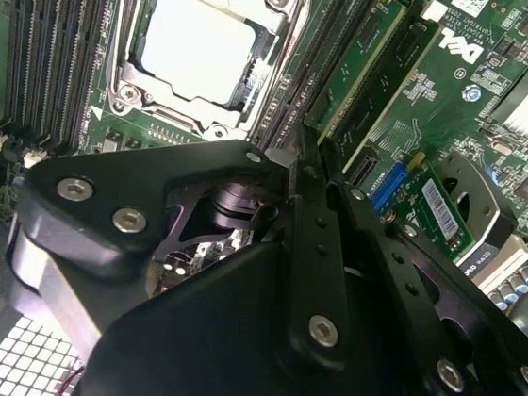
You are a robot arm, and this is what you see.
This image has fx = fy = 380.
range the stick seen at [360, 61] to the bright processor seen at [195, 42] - 7 centimeters
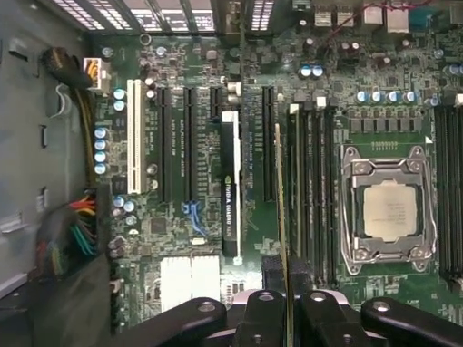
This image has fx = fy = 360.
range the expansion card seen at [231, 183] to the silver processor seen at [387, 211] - 14 centimeters
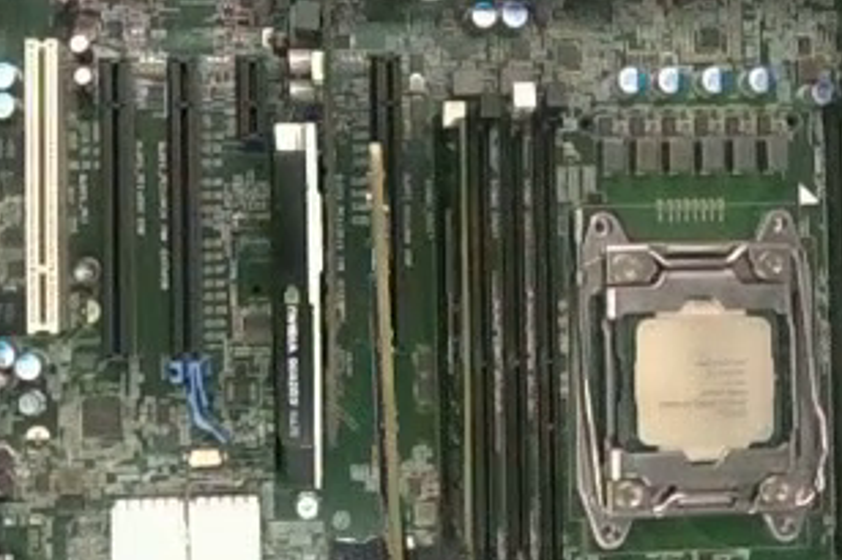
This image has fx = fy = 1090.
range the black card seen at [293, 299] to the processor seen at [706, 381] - 14 centimeters
